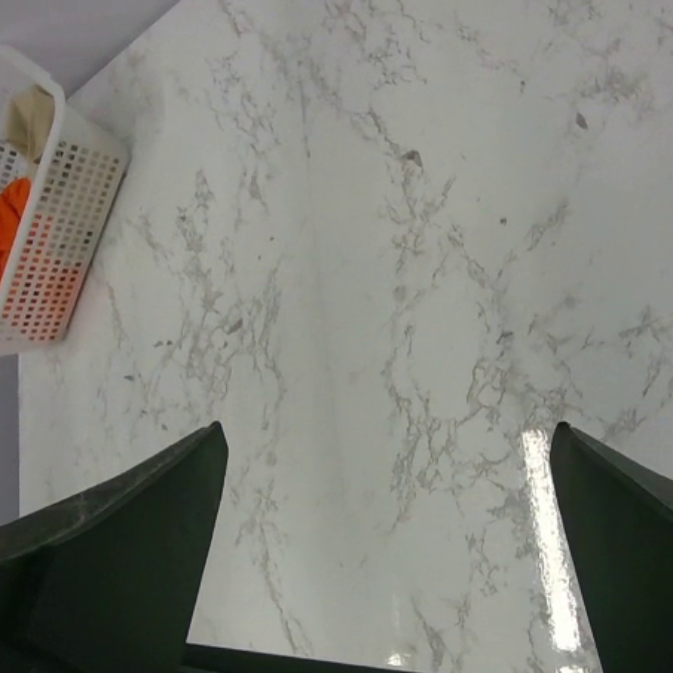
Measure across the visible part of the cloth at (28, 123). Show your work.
Real size ≈ 7.5 cm
Endpoints: (21, 153), (37, 87)
Apparent size = √((37 − 21)² + (153 − 87)²) = 68 px
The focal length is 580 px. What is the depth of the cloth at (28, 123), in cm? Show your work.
Distance = focal length × real size / apparent size = 580 × 7.5 / 68 = 64.0 cm
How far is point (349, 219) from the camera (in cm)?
49.1
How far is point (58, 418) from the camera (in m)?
0.755
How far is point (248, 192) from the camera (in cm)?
56.8
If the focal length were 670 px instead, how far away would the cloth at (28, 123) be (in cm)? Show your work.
Distance = focal length × real size / apparent size = 670 × 7.5 / 68 = 73.9 cm
